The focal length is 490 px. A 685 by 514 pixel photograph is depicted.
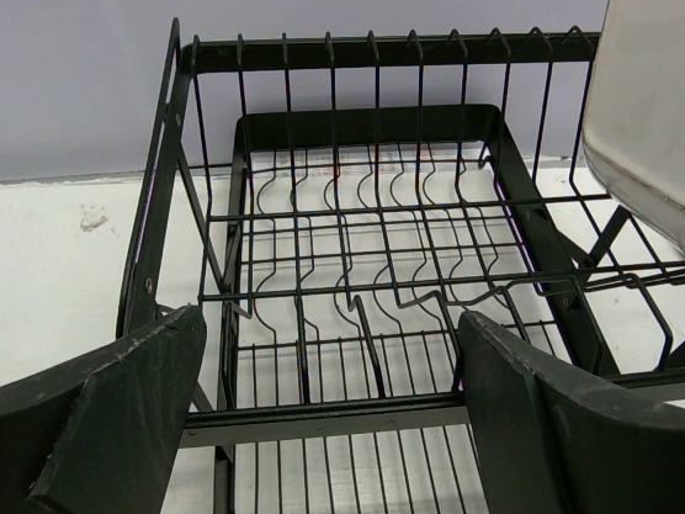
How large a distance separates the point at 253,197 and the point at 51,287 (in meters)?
0.203

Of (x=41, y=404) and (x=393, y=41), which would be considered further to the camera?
(x=393, y=41)

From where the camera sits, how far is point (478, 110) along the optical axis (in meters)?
0.531

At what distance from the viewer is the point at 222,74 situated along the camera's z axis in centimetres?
47.8

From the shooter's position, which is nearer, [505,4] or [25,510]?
[25,510]

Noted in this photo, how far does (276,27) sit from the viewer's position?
44.5 cm

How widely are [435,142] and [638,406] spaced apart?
1.690 feet

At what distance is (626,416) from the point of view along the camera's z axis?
0.067 meters

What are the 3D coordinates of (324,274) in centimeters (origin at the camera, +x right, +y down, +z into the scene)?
(-1.6, 1.6, 45.0)

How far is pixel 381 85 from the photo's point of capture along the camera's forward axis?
1.687ft

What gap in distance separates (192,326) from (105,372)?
0.048 m

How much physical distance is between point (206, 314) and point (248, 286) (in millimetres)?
46

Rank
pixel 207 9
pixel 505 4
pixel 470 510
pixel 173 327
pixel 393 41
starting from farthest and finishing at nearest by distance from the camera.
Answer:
pixel 505 4 → pixel 207 9 → pixel 470 510 → pixel 393 41 → pixel 173 327

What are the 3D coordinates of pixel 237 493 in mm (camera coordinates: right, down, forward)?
(-75, 169, 341)

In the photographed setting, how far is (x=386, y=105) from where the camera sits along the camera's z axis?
53.3cm

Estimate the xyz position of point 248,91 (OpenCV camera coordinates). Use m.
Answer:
(-0.096, -0.168, 0.496)

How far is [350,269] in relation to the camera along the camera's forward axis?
45.2cm

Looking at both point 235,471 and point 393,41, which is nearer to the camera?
point 393,41

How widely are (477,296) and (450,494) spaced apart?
173mm

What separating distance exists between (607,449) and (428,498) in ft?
1.058

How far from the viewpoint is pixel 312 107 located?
20.52 inches

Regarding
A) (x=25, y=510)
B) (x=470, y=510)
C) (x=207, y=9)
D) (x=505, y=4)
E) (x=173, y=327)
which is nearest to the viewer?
(x=25, y=510)

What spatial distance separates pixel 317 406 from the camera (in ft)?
0.478
